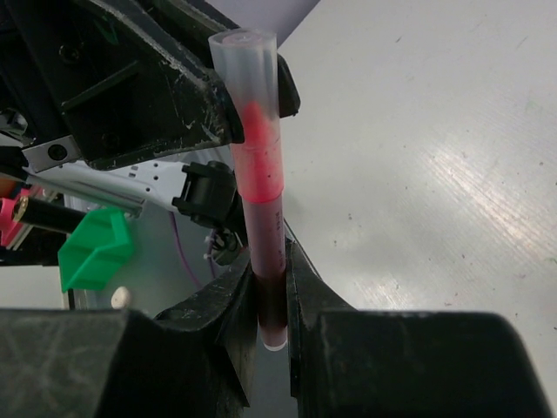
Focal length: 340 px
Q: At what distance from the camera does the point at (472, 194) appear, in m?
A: 0.39
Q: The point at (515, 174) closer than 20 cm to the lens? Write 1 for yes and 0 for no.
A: 0
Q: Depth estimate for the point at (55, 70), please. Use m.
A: 0.11
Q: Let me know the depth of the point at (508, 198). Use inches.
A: 14
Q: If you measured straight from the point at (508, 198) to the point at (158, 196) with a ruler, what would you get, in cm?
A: 42
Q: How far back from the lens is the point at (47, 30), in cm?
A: 11
